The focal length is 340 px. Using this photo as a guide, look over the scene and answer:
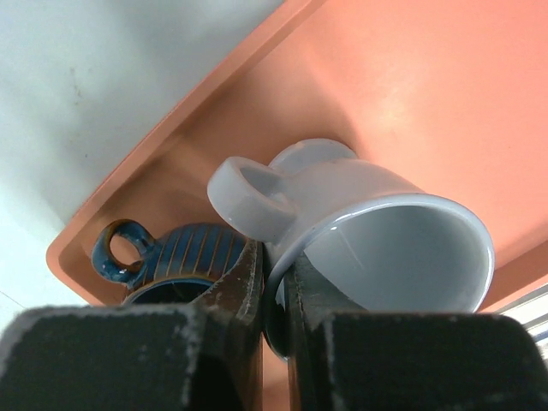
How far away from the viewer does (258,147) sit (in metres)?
0.20

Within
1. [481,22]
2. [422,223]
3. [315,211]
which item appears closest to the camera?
[315,211]

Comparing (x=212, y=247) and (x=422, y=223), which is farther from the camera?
(x=212, y=247)

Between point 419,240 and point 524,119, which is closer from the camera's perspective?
point 419,240

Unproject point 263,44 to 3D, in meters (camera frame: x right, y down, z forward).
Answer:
(-0.007, -0.077, 0.157)

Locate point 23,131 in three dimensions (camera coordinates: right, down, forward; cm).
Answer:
(-16.0, -4.8, 20.8)

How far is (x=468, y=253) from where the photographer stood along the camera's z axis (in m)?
0.13

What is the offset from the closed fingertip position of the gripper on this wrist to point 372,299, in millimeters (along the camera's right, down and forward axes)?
(47, 27, 12)

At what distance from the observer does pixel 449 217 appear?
127 millimetres

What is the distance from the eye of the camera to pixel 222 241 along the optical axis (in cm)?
19.4

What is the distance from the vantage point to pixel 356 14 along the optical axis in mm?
173

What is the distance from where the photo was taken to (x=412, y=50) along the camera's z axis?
181 mm

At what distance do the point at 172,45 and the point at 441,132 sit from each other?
0.17m

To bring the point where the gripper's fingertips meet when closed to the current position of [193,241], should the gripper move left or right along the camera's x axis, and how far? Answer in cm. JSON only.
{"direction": "left", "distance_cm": 4.7}

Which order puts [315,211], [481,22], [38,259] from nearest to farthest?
[315,211]
[481,22]
[38,259]

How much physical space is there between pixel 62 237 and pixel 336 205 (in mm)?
176

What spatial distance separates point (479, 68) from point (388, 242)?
0.369ft

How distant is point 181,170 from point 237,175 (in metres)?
0.10

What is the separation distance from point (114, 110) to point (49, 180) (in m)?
0.07

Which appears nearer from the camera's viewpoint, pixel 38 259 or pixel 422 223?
pixel 422 223

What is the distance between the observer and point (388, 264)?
16.1 cm

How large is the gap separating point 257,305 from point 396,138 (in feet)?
0.50

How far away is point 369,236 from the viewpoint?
0.17 meters

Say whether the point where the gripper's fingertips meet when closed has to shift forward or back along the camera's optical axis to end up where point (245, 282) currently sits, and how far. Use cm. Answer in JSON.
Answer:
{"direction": "back", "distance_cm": 5.5}

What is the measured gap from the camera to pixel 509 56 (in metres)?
0.18

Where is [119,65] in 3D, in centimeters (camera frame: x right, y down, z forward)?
(-9.2, -8.2, 19.3)

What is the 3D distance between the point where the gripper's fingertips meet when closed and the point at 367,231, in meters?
0.05
